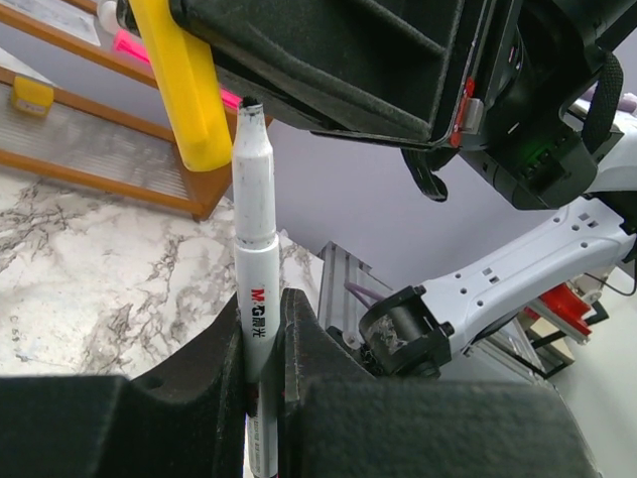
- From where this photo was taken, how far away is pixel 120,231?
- About 46.8 cm
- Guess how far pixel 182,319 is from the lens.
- About 43.3 cm
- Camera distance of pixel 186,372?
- About 7.6 cm
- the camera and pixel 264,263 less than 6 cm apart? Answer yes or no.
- No
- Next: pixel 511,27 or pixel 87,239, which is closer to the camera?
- Pixel 511,27
